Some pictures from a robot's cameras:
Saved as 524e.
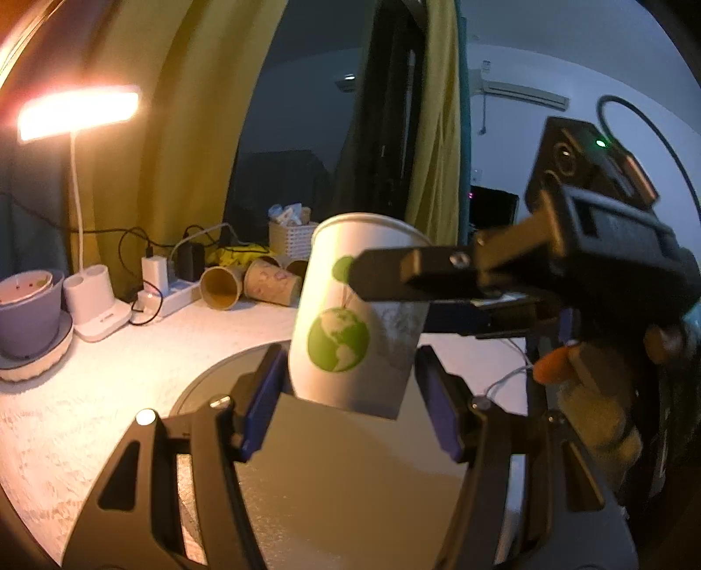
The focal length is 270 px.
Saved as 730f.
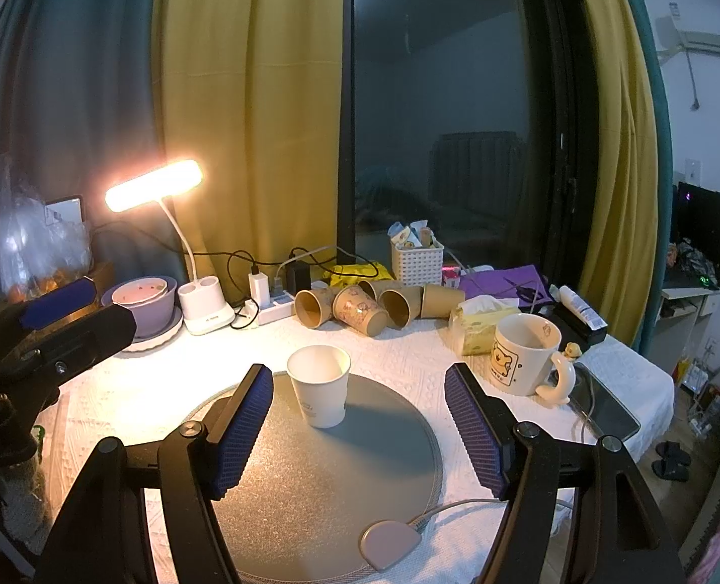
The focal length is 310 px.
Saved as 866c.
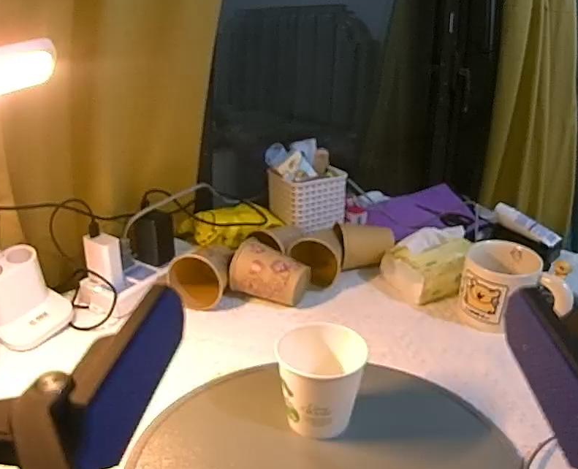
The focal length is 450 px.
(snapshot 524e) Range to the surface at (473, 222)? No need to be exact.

Around 1847 millimetres

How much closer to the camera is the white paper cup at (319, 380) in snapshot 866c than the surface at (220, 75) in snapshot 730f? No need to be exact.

111 millimetres

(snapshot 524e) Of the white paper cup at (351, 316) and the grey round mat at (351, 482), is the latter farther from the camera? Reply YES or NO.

YES

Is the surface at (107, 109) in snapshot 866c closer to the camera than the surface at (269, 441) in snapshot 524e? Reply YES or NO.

NO

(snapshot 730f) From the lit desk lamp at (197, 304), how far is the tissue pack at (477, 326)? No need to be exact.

Around 521 millimetres

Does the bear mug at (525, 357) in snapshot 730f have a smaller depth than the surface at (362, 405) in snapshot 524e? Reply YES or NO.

NO

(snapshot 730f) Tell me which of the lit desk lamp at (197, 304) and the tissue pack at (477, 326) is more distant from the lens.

The lit desk lamp

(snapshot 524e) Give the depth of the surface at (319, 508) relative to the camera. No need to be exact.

Around 138 millimetres

